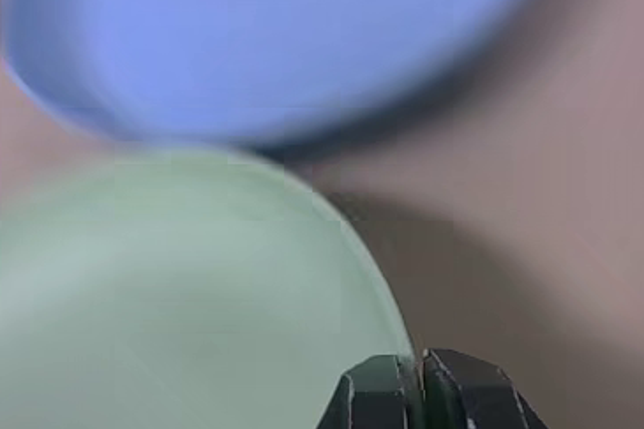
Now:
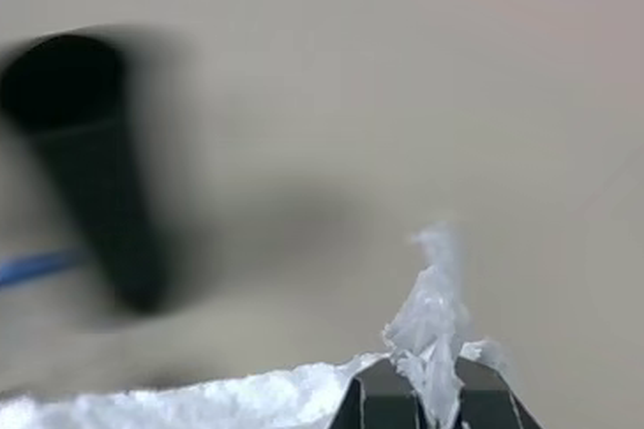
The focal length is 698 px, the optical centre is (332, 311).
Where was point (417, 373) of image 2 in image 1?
moved
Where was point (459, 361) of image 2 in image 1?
on the gripper
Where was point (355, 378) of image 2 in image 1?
on the gripper
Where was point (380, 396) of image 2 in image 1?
on the gripper
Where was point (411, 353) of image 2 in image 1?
moved
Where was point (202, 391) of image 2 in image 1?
moved
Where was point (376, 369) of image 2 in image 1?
on the gripper
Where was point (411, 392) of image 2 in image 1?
on the gripper
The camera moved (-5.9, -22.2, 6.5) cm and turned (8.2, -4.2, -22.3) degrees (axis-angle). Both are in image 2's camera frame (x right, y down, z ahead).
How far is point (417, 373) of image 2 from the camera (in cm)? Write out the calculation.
Same point in image 1: it moved, so can't triangulate
Depth by eye: about 8.6 cm
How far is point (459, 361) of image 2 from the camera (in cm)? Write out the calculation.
Same point in image 1: it moves with the camera, so can't triangulate
Depth by eye: about 8.8 cm
